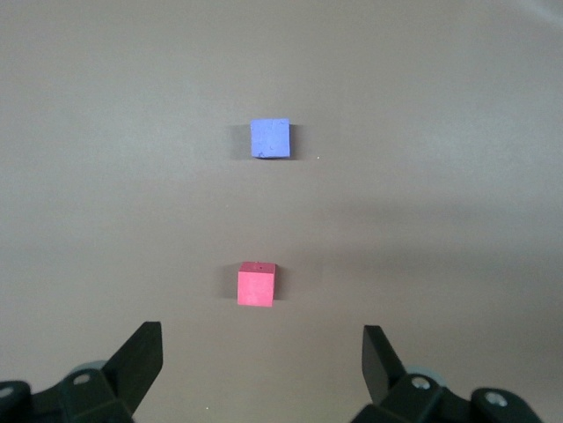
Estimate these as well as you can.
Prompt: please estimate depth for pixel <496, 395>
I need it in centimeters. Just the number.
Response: 9.7

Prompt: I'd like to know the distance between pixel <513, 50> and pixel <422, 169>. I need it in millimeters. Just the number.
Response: 246

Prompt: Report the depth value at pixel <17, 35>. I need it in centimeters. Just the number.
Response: 57.8

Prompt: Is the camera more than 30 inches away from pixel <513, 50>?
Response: no

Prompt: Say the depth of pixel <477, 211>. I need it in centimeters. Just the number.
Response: 61.2

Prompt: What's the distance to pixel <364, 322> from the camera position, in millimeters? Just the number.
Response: 643

